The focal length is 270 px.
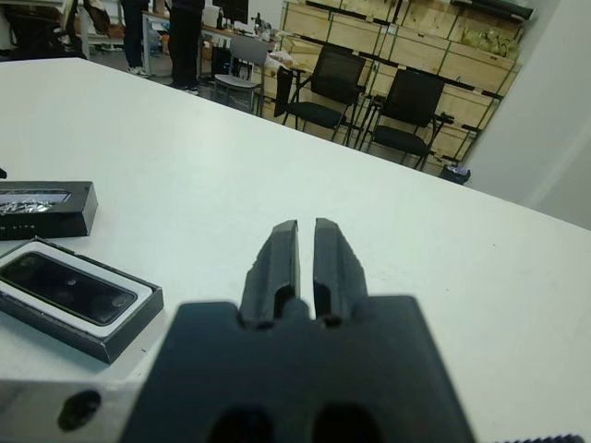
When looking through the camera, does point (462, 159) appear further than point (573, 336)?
Yes

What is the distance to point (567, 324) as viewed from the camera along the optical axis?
0.970 feet

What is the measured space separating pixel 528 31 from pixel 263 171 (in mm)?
2861

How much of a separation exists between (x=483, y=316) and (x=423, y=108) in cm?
244.6

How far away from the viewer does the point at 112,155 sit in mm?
356

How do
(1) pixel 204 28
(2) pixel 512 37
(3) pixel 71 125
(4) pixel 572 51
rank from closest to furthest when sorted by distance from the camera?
1. (3) pixel 71 125
2. (4) pixel 572 51
3. (2) pixel 512 37
4. (1) pixel 204 28

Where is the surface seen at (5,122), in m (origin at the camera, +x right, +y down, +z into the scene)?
(-0.415, -0.159, 0.360)

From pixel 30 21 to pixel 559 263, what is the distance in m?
2.852

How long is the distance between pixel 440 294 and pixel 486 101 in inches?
104.73

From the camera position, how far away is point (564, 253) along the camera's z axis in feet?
1.453

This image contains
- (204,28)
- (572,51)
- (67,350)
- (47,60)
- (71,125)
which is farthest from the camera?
(204,28)

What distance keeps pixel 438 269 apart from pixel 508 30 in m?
2.915

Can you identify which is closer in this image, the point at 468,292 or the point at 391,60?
the point at 468,292

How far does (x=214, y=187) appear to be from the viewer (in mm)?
351

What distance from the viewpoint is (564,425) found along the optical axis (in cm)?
19.7

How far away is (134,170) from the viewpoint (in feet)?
1.119

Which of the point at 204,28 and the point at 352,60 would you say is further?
the point at 204,28

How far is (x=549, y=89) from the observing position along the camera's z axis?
1846 mm

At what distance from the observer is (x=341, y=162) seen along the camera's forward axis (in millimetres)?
532

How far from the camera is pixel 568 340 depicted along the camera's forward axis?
0.906 feet

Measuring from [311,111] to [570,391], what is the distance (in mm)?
2331

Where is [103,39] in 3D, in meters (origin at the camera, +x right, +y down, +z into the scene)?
(-2.287, -2.254, 3.039)

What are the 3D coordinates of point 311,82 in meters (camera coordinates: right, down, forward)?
(0.061, -1.373, 2.434)
